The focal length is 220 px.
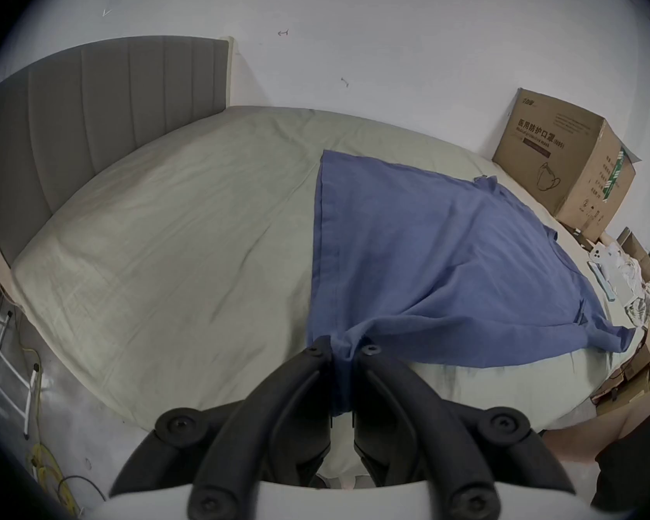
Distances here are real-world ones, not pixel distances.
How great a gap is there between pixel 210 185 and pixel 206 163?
0.107 meters

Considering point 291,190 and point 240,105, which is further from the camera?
point 240,105

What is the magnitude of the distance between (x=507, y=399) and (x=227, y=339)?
0.265 m

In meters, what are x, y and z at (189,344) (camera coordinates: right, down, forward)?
(-0.111, 0.070, 0.151)

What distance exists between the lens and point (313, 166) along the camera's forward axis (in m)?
0.401

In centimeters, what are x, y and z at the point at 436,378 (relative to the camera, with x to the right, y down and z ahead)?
(9.2, 10.3, 15.6)

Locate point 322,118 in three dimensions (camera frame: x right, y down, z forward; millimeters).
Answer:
(-19, -563, 765)

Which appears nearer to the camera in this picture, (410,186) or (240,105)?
(410,186)

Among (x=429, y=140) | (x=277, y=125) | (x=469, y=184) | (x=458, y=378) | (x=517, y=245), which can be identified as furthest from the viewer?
(x=429, y=140)

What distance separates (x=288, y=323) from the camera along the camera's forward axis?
180mm

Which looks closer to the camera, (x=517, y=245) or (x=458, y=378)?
(x=458, y=378)

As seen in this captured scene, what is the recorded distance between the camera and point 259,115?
2.372ft

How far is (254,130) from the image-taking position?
0.555 m

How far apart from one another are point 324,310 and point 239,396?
100 mm

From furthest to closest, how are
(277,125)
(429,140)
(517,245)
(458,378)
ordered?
(429,140)
(277,125)
(517,245)
(458,378)

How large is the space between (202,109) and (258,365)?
996 mm

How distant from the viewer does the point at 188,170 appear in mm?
349

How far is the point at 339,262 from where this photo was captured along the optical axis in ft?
0.757

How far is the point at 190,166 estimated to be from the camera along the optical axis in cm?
36.1

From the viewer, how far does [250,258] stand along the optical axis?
0.223 meters

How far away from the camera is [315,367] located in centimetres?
8.1

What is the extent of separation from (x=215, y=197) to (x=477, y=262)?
38.5 cm

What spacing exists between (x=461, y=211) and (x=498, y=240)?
0.290 feet
